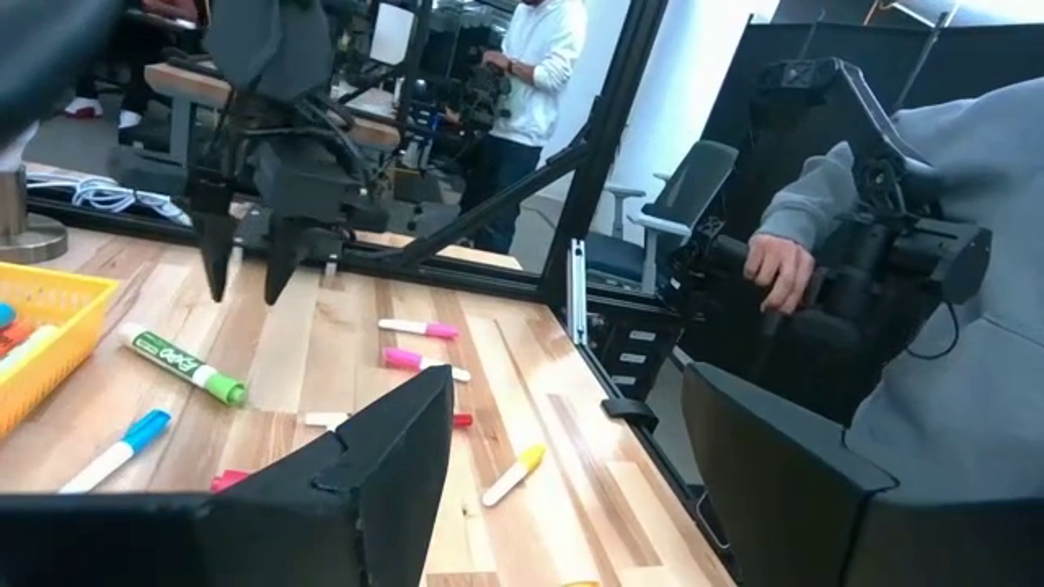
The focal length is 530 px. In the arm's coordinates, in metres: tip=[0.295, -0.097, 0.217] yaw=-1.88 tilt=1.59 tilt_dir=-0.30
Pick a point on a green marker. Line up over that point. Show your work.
Green marker: pixel (142, 341)
Where the gripper would land: below the image
Gap right in the image ≈ -0.279 m
Gap up in the image ≈ 0.287 m
Image right, in the arm's axes = (cos(yaw), sin(yaw)) = (cos(-1.88), sin(-1.88)) = (-0.304, -0.953)
Image up, in the arm's axes = (-sin(yaw), cos(yaw)) = (0.953, -0.304)
Move = gap right × image right + gap up × image up = -0.279 × (-0.304, -0.953) + 0.287 × (0.953, -0.304) = (0.358, 0.179) m
Target = tip + move = (0.295, -0.097) + (0.358, 0.179) = (0.653, 0.082) m
Distance to move = √(0.358² + 0.179²) = 0.400 m
Lined up before moving (within 0.02 m)? 0.400 ≥ 0.02, so no
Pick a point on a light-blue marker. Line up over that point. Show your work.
Light-blue marker: pixel (147, 429)
Where the gripper would land: below the image
Gap right in the image ≈ -0.217 m
Gap up in the image ≈ 0.199 m
Image right, in the arm's axes = (cos(yaw), sin(yaw)) = (cos(-1.88), sin(-1.88)) = (-0.304, -0.953)
Image up, in the arm's axes = (-sin(yaw), cos(yaw)) = (0.953, -0.304)
Move = gap right × image right + gap up × image up = -0.217 × (-0.304, -0.953) + 0.199 × (0.953, -0.304) = (0.256, 0.146) m
Target = tip + move = (0.295, -0.097) + (0.256, 0.146) = (0.551, 0.049) m
Distance to move = √(0.256² + 0.146²) = 0.295 m
Lined up before moving (within 0.02 m)? 0.295 ≥ 0.02, so no
